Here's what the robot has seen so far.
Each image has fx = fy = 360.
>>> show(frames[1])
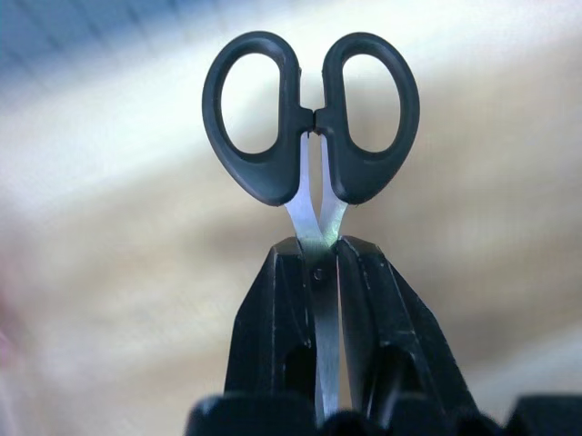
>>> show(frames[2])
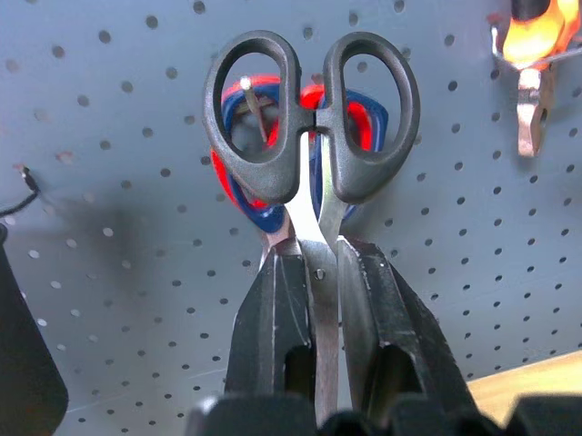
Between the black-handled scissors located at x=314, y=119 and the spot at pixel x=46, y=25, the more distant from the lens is the spot at pixel x=46, y=25.
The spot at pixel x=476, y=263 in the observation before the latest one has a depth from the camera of 0.14 meters.
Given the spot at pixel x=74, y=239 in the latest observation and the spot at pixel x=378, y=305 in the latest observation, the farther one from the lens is the spot at pixel x=74, y=239 in the latest observation.
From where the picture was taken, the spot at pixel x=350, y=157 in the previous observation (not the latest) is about 0.09 meters away.
